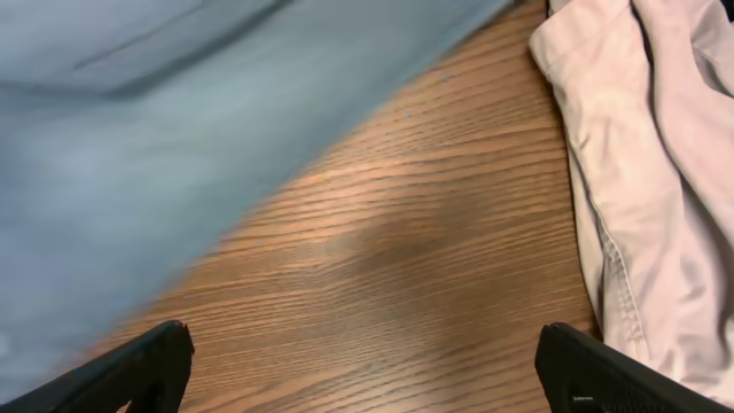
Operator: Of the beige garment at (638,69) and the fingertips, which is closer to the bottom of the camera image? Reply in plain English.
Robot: The fingertips are closer to the bottom edge than the beige garment at (638,69).
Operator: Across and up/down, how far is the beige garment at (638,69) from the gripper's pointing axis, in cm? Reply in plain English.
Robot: Aligning the claw with the beige garment at (638,69) in the gripper frame takes 18 cm to the right and 5 cm up.
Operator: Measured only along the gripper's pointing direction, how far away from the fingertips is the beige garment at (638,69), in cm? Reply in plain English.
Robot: The fingertips would draw level with the beige garment after a forward move of 19 cm.
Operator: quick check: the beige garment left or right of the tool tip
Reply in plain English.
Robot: Compared with the jaws, the beige garment is off to the right.
